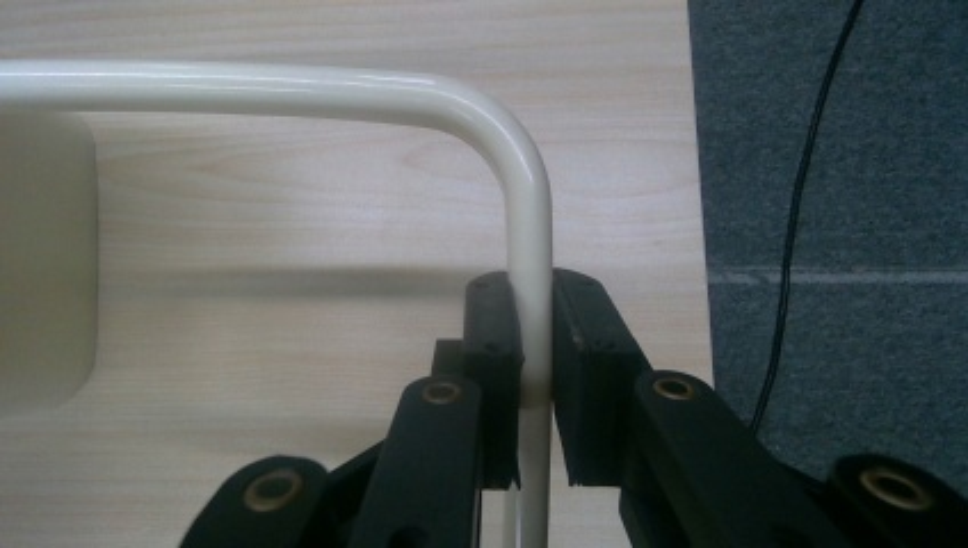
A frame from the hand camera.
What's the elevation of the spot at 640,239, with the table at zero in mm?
0 millimeters
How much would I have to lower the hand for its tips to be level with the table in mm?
98 millimeters
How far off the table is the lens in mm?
211 millimeters
